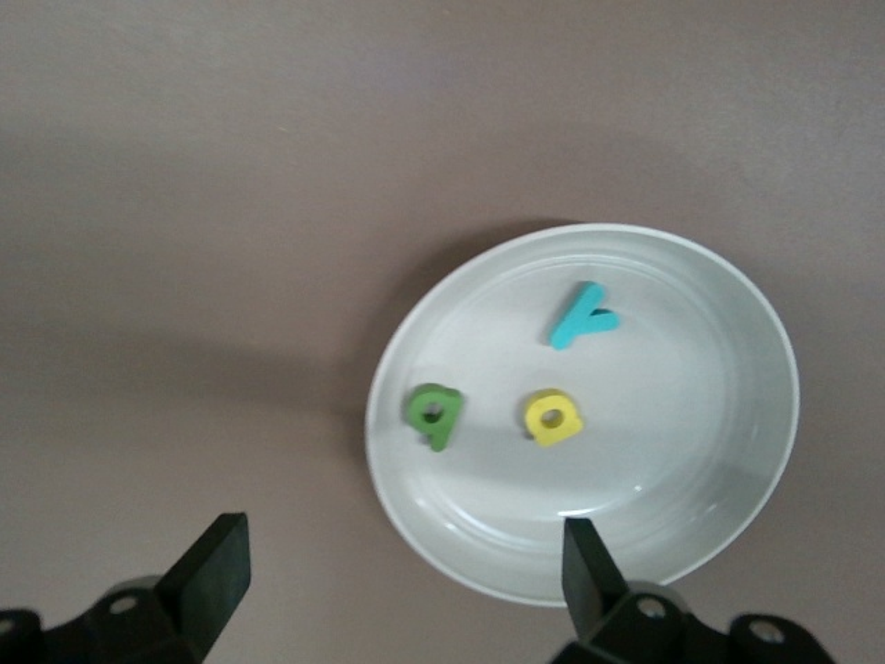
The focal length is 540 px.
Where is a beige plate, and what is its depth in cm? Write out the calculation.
Pixel: (719, 457)
Edges: (366, 458), (795, 365)
Apparent span = √((795 − 366)² + (458 − 365)²) = 439 px
Real span ≈ 19.6 cm
Distance from the camera = focal length × real span ÷ apparent span = 540 × 19.6 ÷ 439 = 24.1 cm
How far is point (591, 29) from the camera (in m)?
0.214
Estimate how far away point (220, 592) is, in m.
0.131
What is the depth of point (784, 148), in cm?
23.0
